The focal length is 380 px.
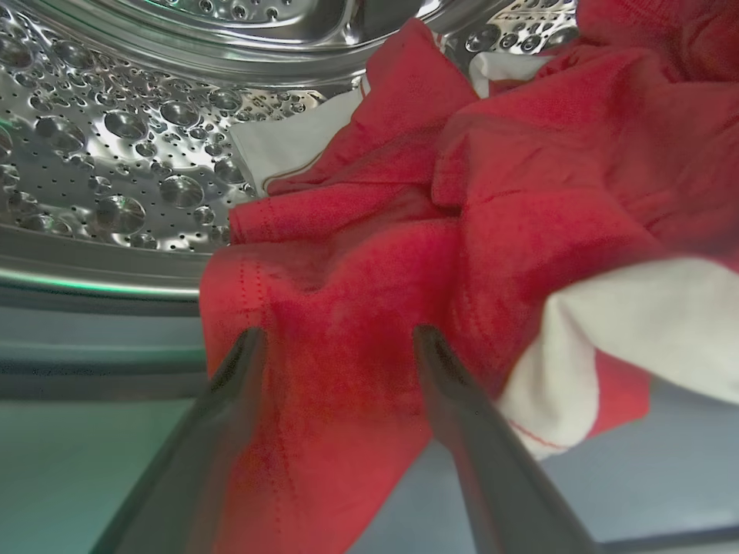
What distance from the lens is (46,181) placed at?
0.187 metres

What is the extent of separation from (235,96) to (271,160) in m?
0.081

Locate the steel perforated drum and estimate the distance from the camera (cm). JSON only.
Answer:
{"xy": [34, 115], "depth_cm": 19.9}

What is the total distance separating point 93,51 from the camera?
0.243 m

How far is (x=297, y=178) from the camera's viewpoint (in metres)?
0.226

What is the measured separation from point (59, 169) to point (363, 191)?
0.590ft

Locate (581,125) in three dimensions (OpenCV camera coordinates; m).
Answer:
(0.070, -0.050, 0.132)

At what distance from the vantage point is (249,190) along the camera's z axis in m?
0.248

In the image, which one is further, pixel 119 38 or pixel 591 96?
pixel 119 38

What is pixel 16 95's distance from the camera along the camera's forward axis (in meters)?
0.197

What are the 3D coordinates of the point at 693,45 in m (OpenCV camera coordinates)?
(0.111, -0.080, 0.136)

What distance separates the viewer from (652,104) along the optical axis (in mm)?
126

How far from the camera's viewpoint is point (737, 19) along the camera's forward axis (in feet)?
0.415

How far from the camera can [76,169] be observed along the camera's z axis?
0.657ft

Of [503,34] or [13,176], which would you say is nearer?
[13,176]

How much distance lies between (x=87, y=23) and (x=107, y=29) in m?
0.013

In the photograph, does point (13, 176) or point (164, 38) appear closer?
point (13, 176)

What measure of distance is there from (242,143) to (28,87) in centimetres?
12.9
